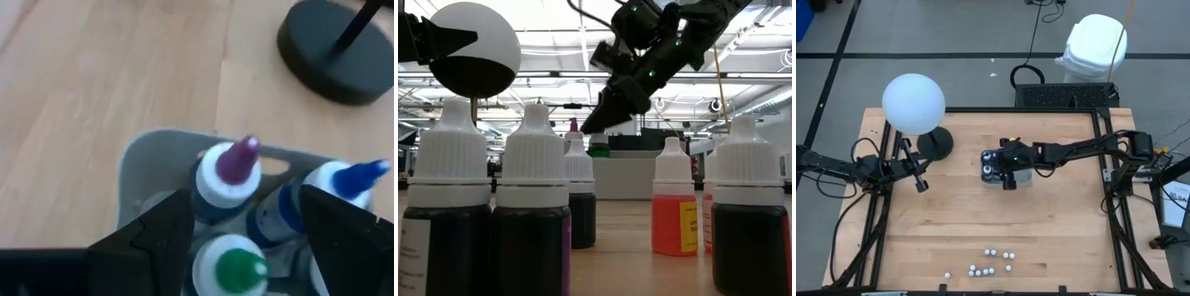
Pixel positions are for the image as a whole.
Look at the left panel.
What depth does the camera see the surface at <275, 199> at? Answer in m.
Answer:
0.152 metres.
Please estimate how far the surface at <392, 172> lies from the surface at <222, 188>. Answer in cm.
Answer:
23.8 centimetres.
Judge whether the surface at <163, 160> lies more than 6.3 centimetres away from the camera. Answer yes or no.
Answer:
Yes.
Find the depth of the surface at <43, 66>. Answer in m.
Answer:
0.243 metres.
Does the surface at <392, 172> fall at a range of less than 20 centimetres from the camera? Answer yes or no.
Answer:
No.
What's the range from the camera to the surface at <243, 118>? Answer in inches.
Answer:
10.0 inches.
